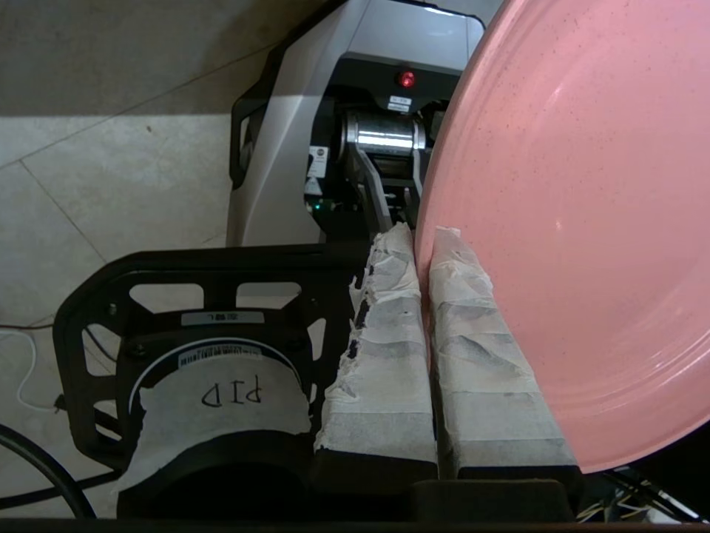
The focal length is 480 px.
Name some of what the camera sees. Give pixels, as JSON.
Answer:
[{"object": "plate", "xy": [645, 221]}]

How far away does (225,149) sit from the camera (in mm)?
1077

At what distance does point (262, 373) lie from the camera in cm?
26.8

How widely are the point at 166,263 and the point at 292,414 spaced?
112mm

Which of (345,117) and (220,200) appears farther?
(220,200)

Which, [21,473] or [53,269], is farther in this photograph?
[21,473]

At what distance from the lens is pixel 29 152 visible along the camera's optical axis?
3.216 ft

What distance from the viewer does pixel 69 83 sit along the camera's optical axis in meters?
0.94

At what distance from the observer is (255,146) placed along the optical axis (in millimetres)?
864

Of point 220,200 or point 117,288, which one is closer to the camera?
point 117,288

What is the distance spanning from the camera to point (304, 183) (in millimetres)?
896

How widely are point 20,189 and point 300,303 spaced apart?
38.26 inches

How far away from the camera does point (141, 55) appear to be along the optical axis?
0.94m

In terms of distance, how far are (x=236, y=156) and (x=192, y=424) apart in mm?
733

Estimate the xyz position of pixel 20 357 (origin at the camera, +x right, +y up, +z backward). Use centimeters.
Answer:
(-81.2, -22.2, -119.3)

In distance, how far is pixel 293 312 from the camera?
0.31 m

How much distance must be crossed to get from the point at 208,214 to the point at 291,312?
89.5 cm

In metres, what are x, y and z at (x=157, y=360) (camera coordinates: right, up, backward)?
(-0.110, -0.052, -0.272)
